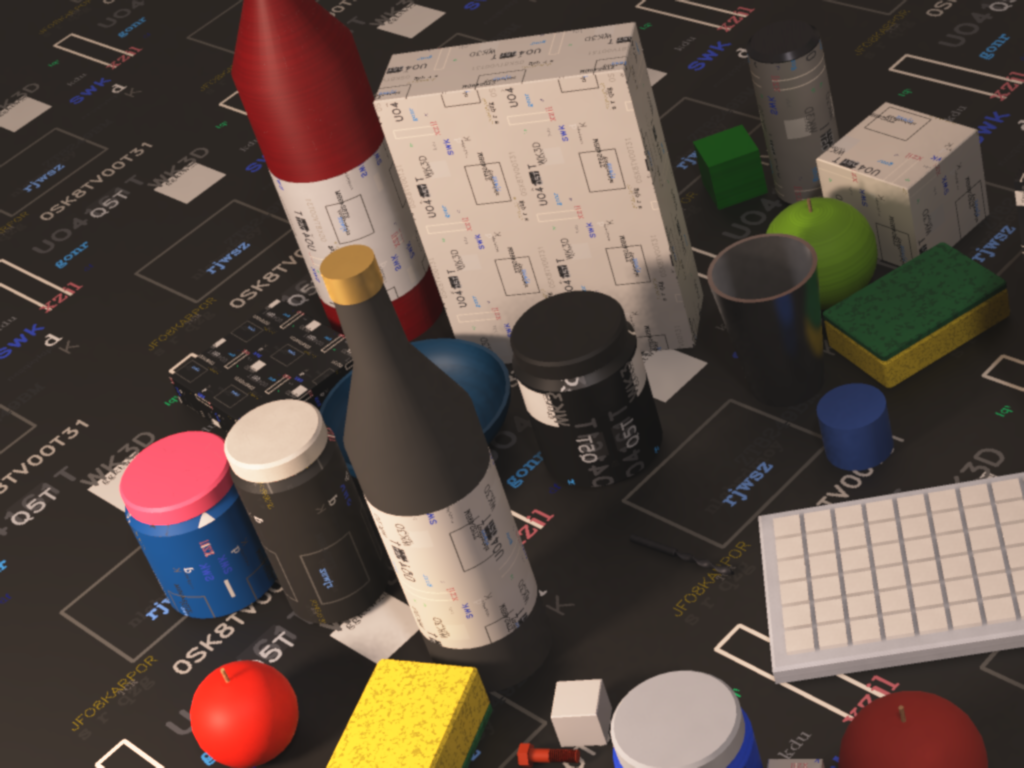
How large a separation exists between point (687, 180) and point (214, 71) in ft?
1.813

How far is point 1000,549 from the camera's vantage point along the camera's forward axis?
1201 mm

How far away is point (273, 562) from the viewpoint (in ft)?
4.242

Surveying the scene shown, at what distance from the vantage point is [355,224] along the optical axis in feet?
4.788

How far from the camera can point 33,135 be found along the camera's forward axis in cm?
192.9

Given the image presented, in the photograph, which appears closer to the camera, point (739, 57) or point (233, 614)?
point (233, 614)

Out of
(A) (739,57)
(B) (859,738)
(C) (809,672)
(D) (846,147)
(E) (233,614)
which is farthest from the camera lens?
(A) (739,57)

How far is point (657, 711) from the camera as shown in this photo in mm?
1031

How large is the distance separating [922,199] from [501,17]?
1.927ft

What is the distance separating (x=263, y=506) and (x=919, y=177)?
50.1 centimetres

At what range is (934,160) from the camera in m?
1.408

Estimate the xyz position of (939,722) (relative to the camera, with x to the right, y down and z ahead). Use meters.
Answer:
(0.218, 0.173, 1.049)

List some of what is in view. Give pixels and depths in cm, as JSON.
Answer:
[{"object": "jar", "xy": [585, 388], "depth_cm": 129.3}, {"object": "cube", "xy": [730, 167], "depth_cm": 153.7}]

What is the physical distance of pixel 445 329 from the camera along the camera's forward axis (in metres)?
1.530

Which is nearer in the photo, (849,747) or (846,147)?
(849,747)

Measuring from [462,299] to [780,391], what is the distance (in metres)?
0.239

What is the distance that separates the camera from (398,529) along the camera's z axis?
1.159 m

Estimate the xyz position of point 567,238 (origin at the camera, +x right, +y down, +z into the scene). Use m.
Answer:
(0.038, -0.099, 1.393)
